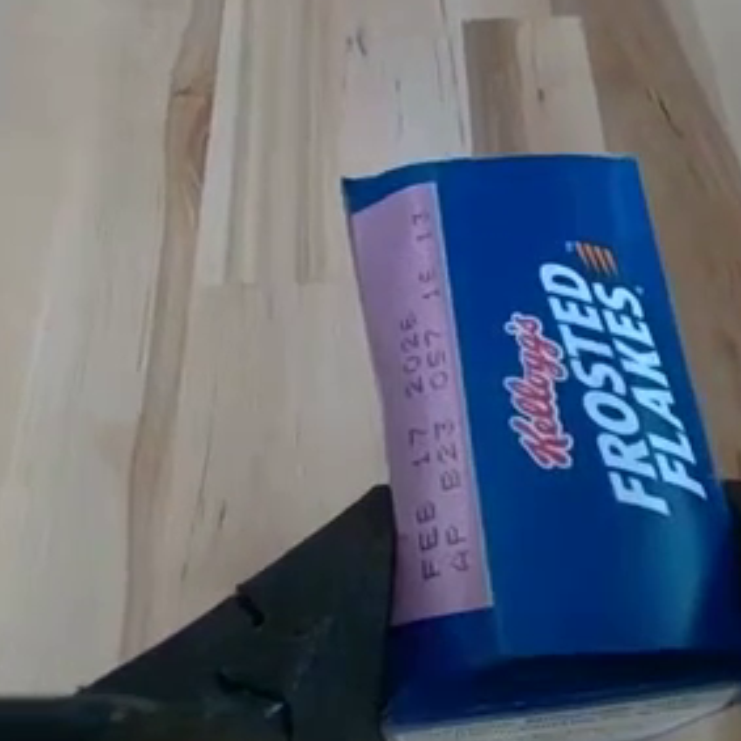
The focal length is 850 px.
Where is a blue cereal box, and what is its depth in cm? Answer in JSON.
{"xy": [572, 645], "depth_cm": 8.3}
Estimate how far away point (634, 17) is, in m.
0.316
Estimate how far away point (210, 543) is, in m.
0.216
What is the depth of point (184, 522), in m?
0.219
